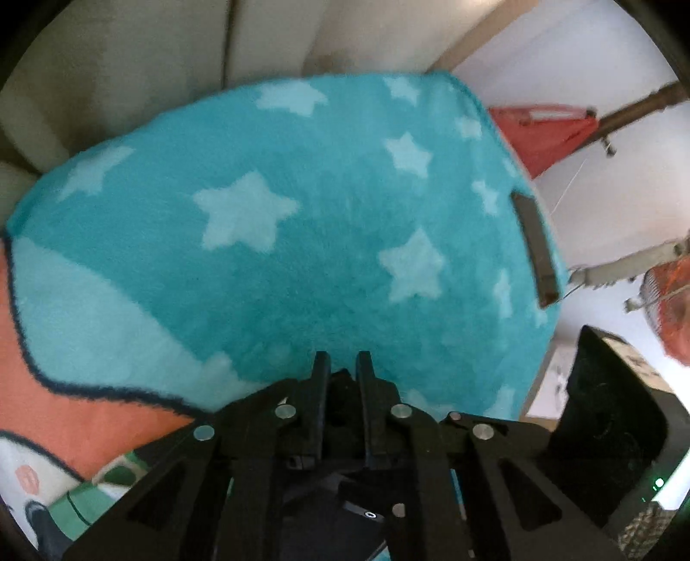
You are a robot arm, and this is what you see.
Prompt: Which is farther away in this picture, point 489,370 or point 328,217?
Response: Depth comparison of point 489,370 and point 328,217: the farther is point 489,370.

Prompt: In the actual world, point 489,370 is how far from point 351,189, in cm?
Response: A straight line from point 489,370 to point 351,189 would be 20.1 cm long.

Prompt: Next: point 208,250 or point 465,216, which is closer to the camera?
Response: Between point 208,250 and point 465,216, the one closer to the camera is point 208,250.

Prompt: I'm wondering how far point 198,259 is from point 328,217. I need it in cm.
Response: distance from point 328,217 to point 198,259 is roughly 8.7 cm

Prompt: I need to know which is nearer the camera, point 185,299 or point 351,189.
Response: Looking at point 185,299 and point 351,189, what sits nearer the lens is point 185,299.

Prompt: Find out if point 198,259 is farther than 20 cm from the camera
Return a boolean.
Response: False

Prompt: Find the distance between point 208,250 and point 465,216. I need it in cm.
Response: The distance of point 208,250 from point 465,216 is about 22.5 cm.

